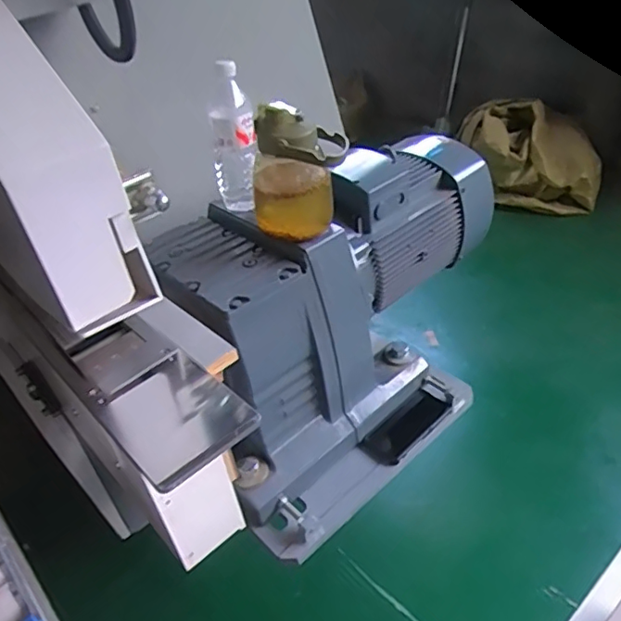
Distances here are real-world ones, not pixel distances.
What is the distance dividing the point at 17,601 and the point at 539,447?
4.731ft

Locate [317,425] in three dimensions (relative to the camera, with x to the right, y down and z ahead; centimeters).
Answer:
(1.2, 19.5, 96.4)

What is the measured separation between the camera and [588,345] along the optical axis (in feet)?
6.219

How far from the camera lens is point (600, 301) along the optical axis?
7.101ft

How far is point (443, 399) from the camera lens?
1.089 metres

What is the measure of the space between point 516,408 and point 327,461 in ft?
3.110

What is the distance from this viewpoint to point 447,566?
1430 mm

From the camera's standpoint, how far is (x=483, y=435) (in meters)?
1.643

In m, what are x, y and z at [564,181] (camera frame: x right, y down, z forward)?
(1.196, -0.608, 2.679)

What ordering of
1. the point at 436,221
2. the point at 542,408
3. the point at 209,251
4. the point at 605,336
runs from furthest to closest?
1. the point at 605,336
2. the point at 542,408
3. the point at 436,221
4. the point at 209,251

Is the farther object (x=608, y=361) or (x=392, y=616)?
(x=608, y=361)

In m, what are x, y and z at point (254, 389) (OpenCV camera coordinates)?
(-0.084, 0.119, 0.857)

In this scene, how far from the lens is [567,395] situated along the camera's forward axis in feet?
5.718

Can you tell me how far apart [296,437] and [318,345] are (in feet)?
0.528

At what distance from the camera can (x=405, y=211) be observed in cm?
102.6

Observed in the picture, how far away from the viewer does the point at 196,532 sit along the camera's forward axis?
79.0 centimetres

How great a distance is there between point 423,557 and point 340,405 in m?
0.714

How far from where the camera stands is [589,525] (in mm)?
1417

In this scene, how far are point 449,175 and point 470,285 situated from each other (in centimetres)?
105.9

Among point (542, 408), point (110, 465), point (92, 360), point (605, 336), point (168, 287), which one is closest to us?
point (92, 360)

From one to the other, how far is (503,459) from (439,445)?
17.7cm

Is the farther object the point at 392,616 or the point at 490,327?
the point at 490,327
